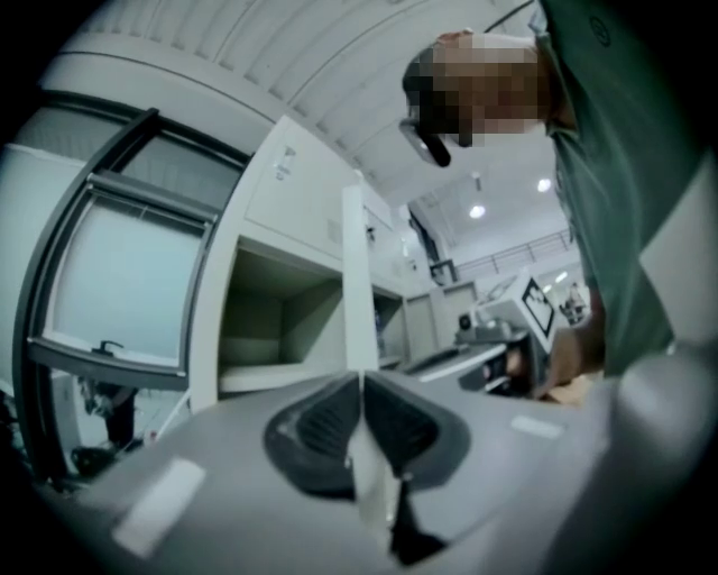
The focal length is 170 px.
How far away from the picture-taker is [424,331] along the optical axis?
530 millimetres

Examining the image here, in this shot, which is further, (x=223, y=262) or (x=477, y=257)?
(x=477, y=257)

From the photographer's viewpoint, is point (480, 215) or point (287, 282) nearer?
point (287, 282)

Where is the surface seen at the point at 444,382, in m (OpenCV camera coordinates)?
(0.067, 0.075, 0.116)

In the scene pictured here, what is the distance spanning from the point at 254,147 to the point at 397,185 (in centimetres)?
134.7

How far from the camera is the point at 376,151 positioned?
4.533 feet

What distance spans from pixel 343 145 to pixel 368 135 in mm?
247

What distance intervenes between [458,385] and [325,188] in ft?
1.606

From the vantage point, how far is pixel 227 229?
0.203 m

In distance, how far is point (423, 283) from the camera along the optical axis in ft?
2.722

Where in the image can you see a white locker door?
[353, 281]

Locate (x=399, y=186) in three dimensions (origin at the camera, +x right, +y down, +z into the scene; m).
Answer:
(0.398, -1.025, 1.549)

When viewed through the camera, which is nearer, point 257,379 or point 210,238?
point 257,379

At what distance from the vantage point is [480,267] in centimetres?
572.3

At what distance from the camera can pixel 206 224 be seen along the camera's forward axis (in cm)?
70.4

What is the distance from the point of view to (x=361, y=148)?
1.353 metres

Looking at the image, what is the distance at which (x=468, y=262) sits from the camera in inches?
234.40

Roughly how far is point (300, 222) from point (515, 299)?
1.169ft
